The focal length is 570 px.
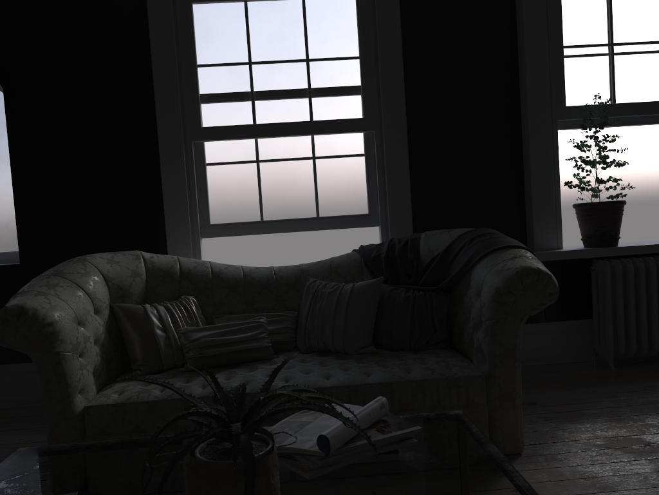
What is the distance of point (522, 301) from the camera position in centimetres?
282

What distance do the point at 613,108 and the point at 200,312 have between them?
136 inches

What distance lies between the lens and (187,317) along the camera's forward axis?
136 inches

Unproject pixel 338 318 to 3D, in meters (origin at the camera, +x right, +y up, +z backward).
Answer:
(0.05, -0.35, -3.38)

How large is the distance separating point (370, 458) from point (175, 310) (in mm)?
2184

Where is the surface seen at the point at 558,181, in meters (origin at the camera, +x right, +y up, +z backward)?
(1.76, 0.60, -4.40)

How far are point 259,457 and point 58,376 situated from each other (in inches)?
76.4

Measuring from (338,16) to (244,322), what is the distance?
2.42 metres

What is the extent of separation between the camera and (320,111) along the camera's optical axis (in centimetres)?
429

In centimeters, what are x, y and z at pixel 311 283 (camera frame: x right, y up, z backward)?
(-12, -16, -362)

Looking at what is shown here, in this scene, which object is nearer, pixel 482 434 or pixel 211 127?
pixel 482 434

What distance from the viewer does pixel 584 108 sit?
4.23 meters

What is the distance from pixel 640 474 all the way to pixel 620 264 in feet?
6.57

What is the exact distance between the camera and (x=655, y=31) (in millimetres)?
4404

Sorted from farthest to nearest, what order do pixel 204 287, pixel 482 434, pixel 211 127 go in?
pixel 211 127, pixel 204 287, pixel 482 434

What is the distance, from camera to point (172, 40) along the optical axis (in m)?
4.15

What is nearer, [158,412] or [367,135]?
[158,412]

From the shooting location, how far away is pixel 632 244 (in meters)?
4.40

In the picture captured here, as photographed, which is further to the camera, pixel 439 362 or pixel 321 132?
pixel 321 132

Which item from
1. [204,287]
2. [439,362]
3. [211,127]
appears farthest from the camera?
[211,127]

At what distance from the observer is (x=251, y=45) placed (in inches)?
167

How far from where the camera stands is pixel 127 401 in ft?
9.16

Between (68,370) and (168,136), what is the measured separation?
2022 millimetres
